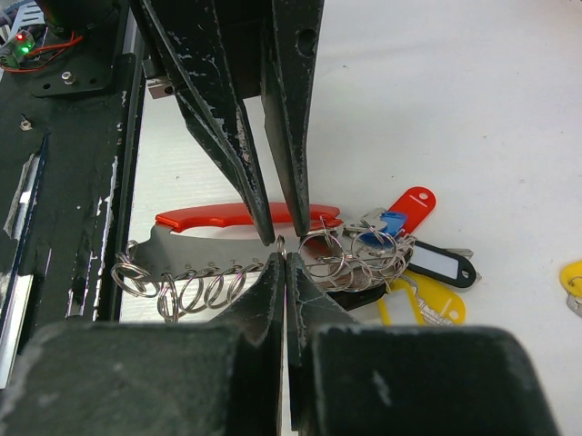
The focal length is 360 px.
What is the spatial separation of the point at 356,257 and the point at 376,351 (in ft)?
0.49

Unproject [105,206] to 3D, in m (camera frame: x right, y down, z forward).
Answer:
(-0.135, -0.009, 0.256)

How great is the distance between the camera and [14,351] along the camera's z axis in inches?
8.46

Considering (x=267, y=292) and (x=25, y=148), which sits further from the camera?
(x=25, y=148)

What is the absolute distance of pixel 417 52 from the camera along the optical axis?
1.007 feet

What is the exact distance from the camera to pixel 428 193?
24.5 cm

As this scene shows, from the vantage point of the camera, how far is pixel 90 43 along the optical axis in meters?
0.32

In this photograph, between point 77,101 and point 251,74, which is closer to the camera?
point 251,74

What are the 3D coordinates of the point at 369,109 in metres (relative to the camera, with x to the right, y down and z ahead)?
(0.063, -0.088, 0.283)

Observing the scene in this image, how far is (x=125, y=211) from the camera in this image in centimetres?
25.5

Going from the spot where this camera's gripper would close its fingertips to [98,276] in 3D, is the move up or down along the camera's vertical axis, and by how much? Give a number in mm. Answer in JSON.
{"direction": "down", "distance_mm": 21}

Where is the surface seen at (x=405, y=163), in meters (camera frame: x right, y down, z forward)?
(0.084, -0.041, 0.260)

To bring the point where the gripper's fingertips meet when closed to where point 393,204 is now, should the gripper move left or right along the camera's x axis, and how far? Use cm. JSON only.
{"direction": "right", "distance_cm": 7.1}

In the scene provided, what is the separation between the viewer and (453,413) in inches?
1.13

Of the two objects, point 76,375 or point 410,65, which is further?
point 410,65

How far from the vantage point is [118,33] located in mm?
327

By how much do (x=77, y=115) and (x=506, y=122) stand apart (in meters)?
0.34

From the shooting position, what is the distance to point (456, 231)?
0.23 meters

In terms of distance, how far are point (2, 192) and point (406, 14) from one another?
14.62 inches

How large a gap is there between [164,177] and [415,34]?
25.2cm

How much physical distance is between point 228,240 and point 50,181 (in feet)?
0.62

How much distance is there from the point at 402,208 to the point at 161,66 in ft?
0.55

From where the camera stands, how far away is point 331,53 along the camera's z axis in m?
0.31

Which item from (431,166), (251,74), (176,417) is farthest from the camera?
(431,166)

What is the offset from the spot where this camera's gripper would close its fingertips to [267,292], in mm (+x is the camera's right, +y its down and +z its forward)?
(-5, 3, -51)

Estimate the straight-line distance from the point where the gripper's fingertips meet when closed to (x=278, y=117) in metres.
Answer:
0.06

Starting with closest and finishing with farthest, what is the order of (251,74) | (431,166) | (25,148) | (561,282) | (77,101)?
(251,74), (561,282), (431,166), (25,148), (77,101)
